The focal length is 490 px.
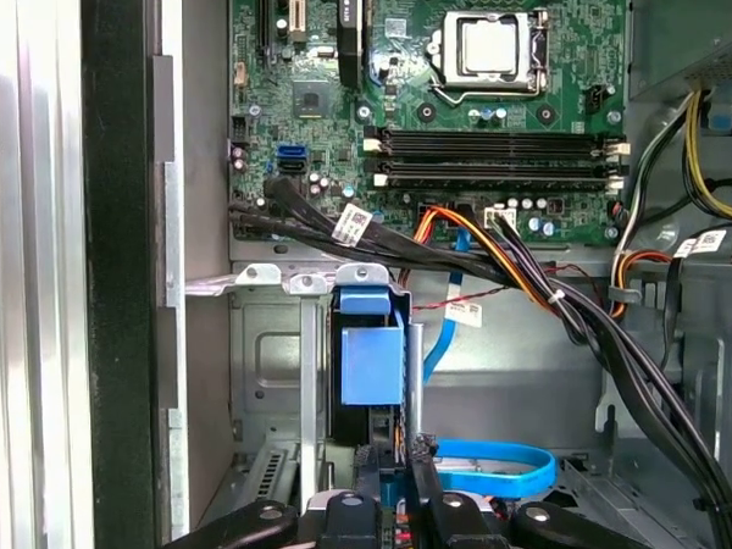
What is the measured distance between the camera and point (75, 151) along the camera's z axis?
310mm

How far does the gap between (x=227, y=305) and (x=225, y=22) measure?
17.3 centimetres

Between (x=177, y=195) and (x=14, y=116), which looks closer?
(x=177, y=195)

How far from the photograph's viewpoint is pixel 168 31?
0.477 feet

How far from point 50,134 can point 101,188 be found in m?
0.222

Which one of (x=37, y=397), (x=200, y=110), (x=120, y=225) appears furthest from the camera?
(x=37, y=397)

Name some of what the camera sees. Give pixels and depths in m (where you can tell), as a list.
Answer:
- blue cable [514,482]
- disk [371,362]: 0.162 m
- drive cage [281,348]: 0.315 m

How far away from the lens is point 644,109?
31.3 centimetres

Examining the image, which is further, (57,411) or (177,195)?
(57,411)

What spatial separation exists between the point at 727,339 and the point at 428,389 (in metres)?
0.168

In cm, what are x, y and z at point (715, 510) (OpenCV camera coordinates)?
(14.2, 9.6, 19.4)

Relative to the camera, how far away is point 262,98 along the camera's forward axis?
0.961 feet

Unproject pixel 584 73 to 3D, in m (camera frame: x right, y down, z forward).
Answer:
(0.136, -0.125, 0.300)

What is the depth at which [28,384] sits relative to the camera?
315 mm

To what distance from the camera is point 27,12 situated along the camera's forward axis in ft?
1.001

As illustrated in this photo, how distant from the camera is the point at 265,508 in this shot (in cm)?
10.3

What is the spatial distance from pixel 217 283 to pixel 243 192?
0.458ft

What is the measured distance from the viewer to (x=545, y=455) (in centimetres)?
19.1
